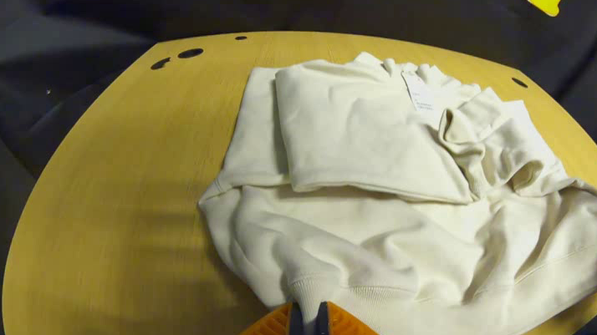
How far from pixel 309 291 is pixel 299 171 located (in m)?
0.12

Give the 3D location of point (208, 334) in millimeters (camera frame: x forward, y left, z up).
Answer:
(151, 68, -136)

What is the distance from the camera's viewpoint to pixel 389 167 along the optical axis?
23.3 centimetres

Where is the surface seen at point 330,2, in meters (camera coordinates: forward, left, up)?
(0.524, -0.069, 0.454)

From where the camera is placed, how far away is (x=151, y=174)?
0.877 feet

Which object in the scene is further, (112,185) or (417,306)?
(112,185)

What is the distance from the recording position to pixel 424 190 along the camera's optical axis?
0.718 feet

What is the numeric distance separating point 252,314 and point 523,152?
0.32 meters

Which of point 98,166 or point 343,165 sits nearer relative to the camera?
point 343,165

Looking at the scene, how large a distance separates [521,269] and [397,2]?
658 millimetres

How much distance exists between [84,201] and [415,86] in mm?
517

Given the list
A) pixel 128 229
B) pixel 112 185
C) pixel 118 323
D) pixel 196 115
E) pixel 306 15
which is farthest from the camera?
pixel 306 15

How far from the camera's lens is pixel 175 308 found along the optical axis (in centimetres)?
16.4

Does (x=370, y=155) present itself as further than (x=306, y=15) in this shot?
No

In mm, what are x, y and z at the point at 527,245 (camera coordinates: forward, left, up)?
(173, -215, -77)

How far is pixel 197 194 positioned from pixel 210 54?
16.39 inches

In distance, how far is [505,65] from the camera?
63.4 cm

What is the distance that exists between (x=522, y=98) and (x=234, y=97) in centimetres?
65.4

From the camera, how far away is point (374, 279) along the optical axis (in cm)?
15.6

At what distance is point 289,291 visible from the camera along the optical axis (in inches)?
5.65

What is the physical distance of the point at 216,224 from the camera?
0.21m

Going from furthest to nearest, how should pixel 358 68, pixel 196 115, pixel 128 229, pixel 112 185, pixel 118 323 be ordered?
pixel 358 68 → pixel 196 115 → pixel 112 185 → pixel 128 229 → pixel 118 323

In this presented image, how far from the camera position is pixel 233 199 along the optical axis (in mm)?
231
